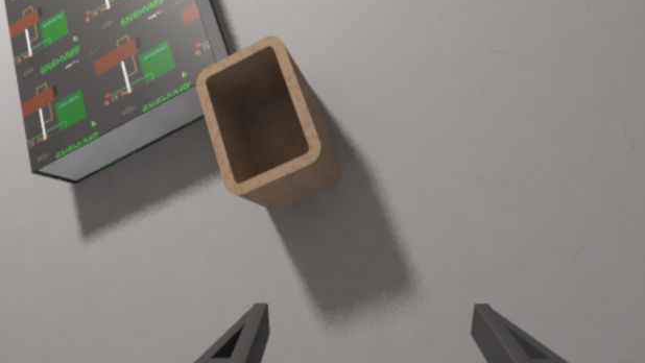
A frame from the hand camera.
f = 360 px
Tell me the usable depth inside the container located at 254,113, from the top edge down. 4 centimetres
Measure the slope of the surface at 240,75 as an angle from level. 90 deg
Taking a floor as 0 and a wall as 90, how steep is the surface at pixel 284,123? 0 deg
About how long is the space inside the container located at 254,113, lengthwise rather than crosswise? 7 centimetres
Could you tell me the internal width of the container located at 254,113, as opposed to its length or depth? 5 centimetres
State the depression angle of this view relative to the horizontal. 68 deg
